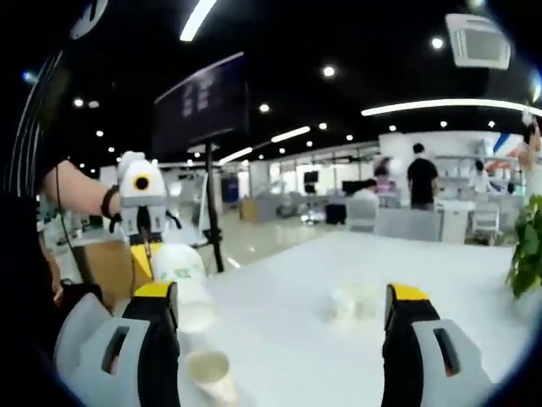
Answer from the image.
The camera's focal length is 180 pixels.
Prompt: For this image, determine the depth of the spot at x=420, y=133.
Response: 345.9 cm from the camera.

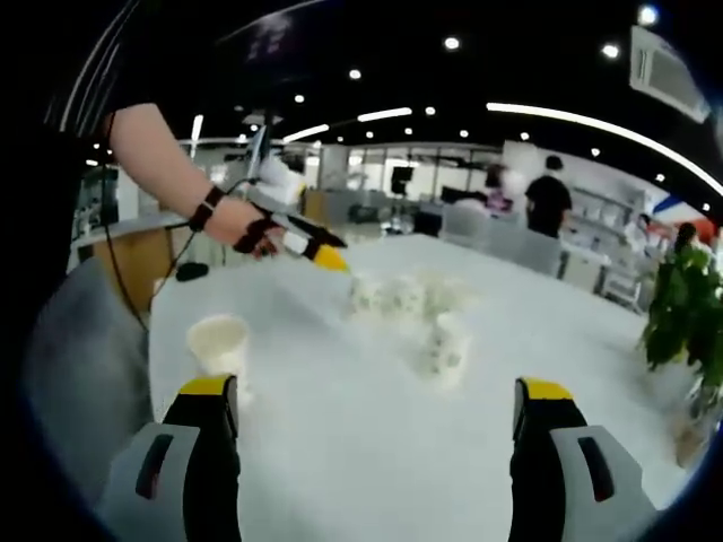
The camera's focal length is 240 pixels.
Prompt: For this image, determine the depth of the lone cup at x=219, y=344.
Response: 22.0 cm from the camera.

